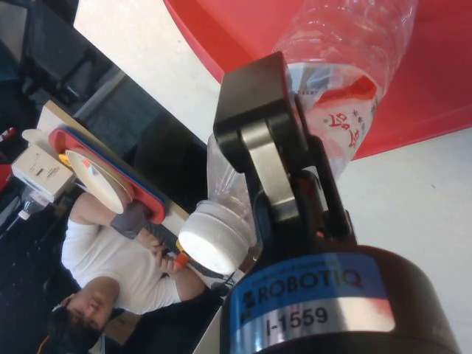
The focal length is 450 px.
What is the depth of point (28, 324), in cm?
397.5
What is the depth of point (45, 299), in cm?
410.6
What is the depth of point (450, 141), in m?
0.390
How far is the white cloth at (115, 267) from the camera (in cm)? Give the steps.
Real size ≈ 52.9 cm
Opposite edges: (66, 239), (177, 302)
Apparent size = √((177 − 66)² + (302 − 239)²) = 128 px
Distance from the camera = focal length × real size / apparent size = 450 × 52.9 / 128 = 186.0 cm
